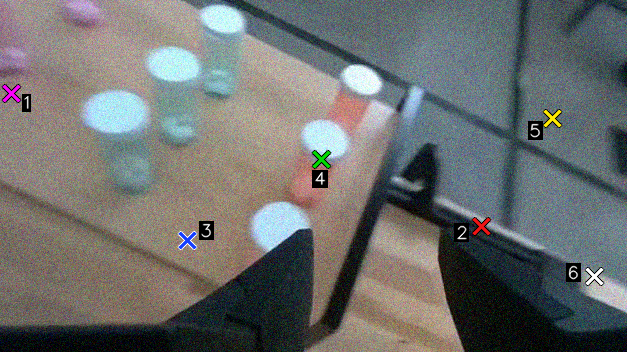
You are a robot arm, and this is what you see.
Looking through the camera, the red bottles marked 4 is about 0.209 meters away.
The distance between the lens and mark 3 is 0.226 meters.
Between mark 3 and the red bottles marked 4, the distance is 0.090 meters.
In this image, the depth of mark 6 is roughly 0.500 meters.
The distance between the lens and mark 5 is 2.096 meters.
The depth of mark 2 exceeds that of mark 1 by 0.217 meters.
